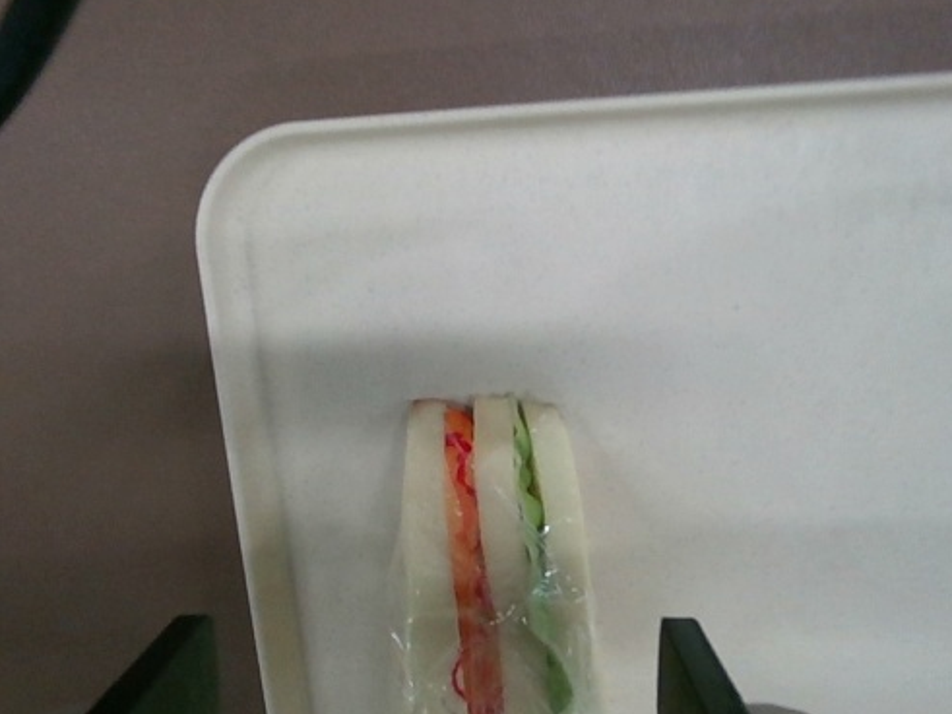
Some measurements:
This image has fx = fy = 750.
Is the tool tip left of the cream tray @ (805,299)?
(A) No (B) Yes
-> (B)
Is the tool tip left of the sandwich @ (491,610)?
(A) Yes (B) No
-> (A)
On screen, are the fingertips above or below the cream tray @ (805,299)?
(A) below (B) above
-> (A)
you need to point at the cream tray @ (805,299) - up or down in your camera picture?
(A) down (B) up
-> (B)
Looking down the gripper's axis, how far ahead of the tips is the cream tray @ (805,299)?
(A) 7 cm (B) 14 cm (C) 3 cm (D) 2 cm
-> (A)
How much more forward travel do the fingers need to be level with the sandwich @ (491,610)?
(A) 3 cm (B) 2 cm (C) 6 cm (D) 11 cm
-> (A)
